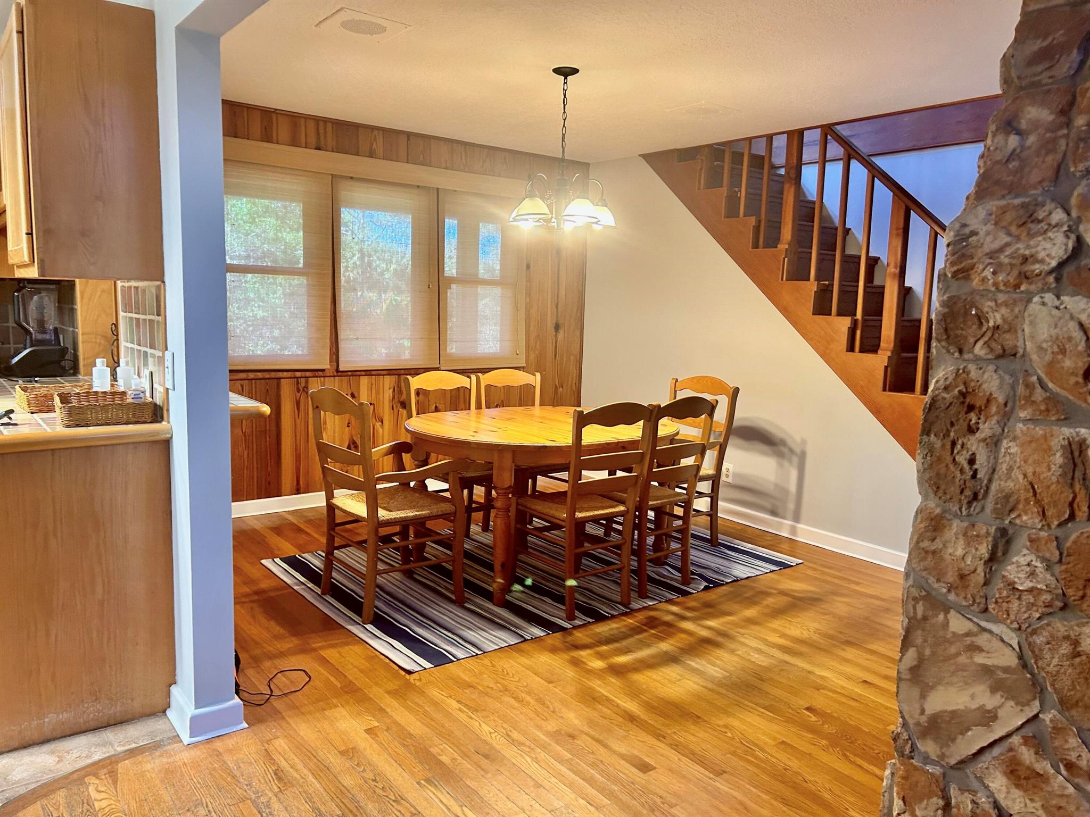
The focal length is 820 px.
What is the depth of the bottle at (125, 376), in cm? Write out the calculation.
Edges: (125, 358), (125, 390)
True size ≈ 11.0 cm
Size in the image = 390 - 358 = 32 px
Distance from the camera = focal length · true size / size in the image = 820 · 11.0 / 32 = 281.9 cm
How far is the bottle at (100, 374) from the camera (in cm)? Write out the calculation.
Edges: (101, 357), (101, 391)
True size ≈ 11.3 cm
Size in the image = 391 - 357 = 34 px
Distance from the camera = focal length · true size / size in the image = 820 · 11.3 / 34 = 272.5 cm
